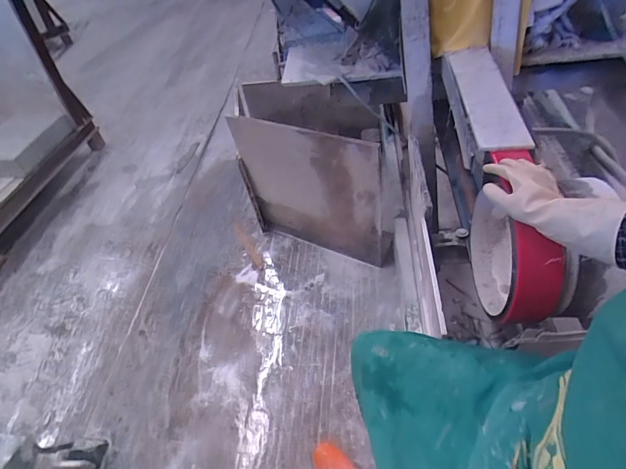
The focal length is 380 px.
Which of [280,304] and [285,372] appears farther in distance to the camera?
[280,304]

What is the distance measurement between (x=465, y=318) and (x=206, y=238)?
110.9 cm

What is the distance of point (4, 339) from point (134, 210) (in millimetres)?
708

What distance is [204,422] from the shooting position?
119.4cm

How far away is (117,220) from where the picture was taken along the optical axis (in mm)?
1791

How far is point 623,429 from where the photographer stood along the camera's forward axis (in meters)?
0.214

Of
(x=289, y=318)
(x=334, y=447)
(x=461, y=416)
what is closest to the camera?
(x=461, y=416)

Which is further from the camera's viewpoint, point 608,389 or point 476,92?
point 476,92

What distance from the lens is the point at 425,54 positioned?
1.025 m

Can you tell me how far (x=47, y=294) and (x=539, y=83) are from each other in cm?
190.5

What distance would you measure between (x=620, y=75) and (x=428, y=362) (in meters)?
1.089

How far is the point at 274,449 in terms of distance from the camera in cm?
111.4

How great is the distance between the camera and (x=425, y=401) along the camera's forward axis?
1.866 feet

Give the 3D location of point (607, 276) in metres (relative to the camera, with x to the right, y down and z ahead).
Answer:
(0.471, 0.067, 0.609)

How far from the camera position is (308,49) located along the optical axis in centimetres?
116.6

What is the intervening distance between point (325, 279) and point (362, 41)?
0.832 metres

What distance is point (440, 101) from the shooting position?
1175 millimetres

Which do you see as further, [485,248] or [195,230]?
[195,230]

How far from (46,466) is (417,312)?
1043mm

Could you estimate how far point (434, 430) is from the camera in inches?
21.35

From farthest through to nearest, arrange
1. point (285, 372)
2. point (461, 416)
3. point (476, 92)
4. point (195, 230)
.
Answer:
1. point (195, 230)
2. point (285, 372)
3. point (476, 92)
4. point (461, 416)

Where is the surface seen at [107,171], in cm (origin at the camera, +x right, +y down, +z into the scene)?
(-109.5, -33.6, 203.0)

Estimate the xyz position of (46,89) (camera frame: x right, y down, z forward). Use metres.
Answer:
(-1.209, -0.659, 1.726)
